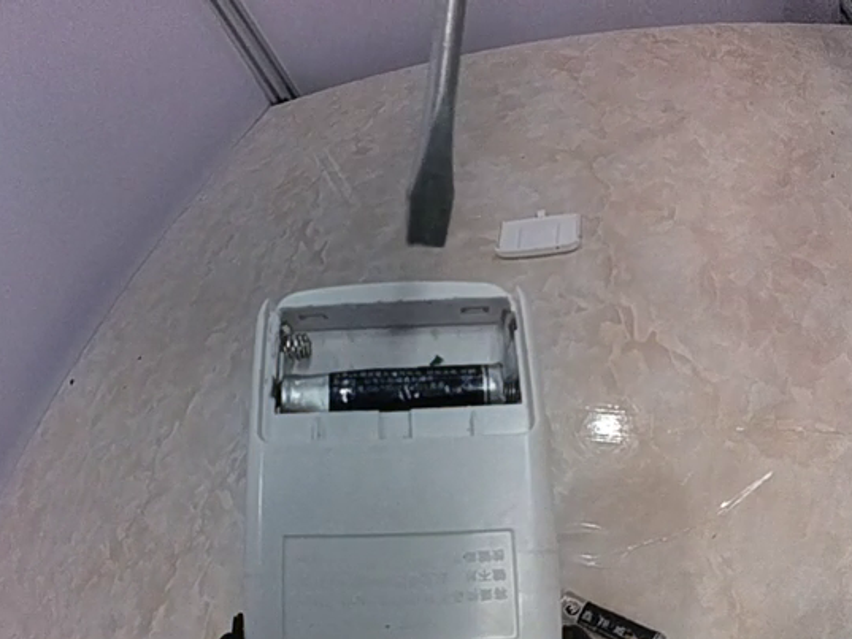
<question>real length of the battery at [386, 389]?</question>
<answer>~45 millimeters</answer>
<question>Tell me how far into the scene the battery at [386, 389] sits, measured from the camera.</question>
<answer>~104 millimeters</answer>
